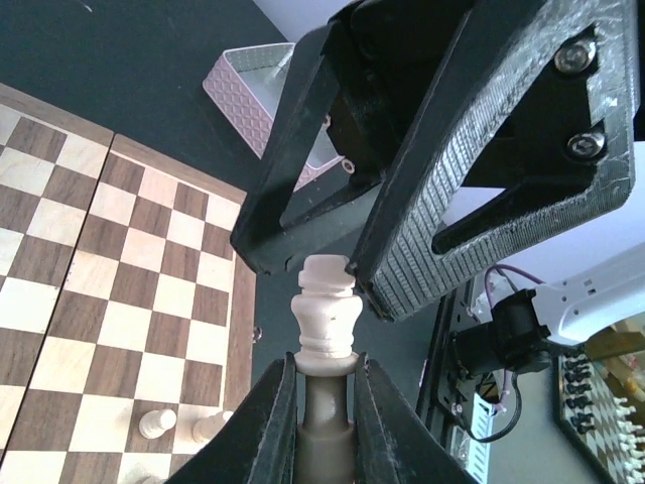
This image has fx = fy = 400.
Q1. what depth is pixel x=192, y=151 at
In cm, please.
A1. 41.0 cm.

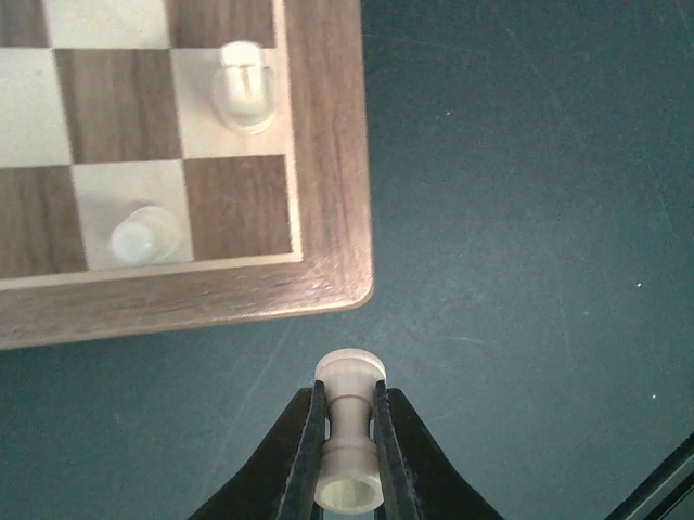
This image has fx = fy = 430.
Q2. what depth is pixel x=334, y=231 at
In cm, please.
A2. 13.8 cm.

